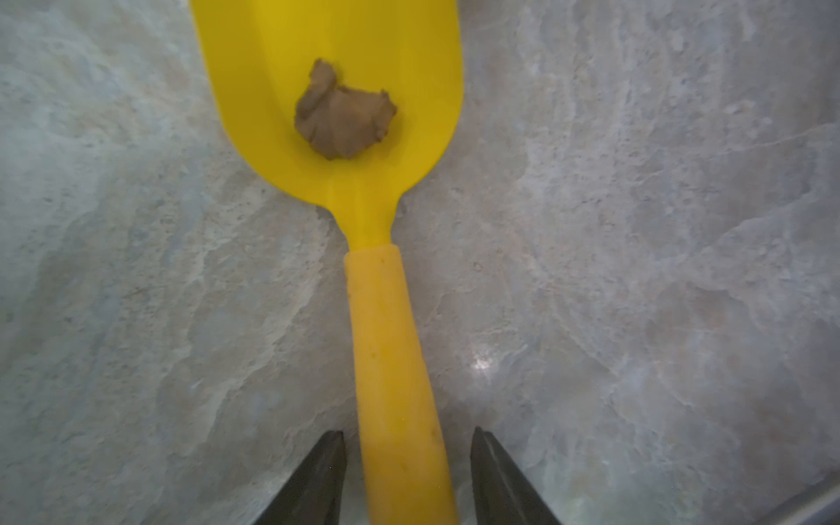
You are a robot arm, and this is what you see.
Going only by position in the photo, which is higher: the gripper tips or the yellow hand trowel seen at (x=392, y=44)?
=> The yellow hand trowel seen at (x=392, y=44)
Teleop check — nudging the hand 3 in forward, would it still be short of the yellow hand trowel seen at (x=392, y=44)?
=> No
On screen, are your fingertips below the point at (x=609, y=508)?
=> No
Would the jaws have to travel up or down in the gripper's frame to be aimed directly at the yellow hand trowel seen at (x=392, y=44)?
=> Up
